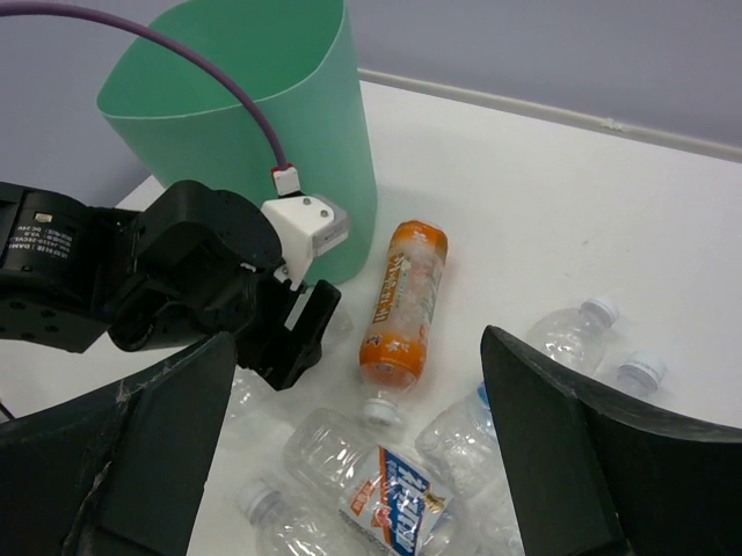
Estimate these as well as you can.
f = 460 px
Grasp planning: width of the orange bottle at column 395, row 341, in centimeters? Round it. Maybe 5 centimeters.
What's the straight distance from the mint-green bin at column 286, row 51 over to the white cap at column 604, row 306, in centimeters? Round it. Close to 42 centimeters.
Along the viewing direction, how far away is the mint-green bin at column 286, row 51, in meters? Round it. Close to 0.50 meters.
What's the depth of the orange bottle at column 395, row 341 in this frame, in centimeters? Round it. Looks like 42 centimeters.
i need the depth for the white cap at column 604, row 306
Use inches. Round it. That's 17 inches.
